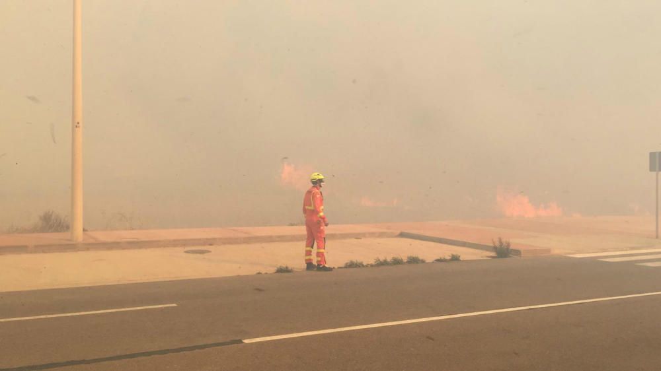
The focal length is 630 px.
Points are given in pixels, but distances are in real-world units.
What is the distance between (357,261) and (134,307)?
6.38 meters

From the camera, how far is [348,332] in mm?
7191

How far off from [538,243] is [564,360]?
40.8 ft

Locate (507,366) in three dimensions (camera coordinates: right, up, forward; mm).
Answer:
(1686, -1723, 5953)

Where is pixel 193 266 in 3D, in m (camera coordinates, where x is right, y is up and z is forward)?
(-2.83, -1.67, 12.95)

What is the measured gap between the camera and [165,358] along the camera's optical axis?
6.05 meters

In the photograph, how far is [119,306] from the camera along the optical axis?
860cm

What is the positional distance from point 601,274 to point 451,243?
6.24 meters

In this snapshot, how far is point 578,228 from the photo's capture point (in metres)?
23.5

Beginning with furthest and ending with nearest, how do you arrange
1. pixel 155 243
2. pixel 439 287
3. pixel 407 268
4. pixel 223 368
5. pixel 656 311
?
pixel 155 243
pixel 407 268
pixel 439 287
pixel 656 311
pixel 223 368

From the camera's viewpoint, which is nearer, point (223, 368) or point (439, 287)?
point (223, 368)

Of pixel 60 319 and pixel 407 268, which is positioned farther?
pixel 407 268

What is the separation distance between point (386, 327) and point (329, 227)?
44.4 feet

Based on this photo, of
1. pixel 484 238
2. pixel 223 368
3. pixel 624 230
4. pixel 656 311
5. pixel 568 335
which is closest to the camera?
pixel 223 368

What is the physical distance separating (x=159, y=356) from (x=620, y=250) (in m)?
14.6

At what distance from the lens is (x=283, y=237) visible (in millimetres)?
18031

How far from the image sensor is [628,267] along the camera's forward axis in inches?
532

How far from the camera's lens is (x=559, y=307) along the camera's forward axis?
8906mm

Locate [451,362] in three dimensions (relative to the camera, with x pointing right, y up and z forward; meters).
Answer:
(1.17, -1.71, 6.07)

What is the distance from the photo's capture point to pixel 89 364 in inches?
229

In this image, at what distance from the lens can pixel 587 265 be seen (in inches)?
544

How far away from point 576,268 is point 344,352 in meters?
8.56

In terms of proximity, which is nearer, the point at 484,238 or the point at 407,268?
the point at 407,268
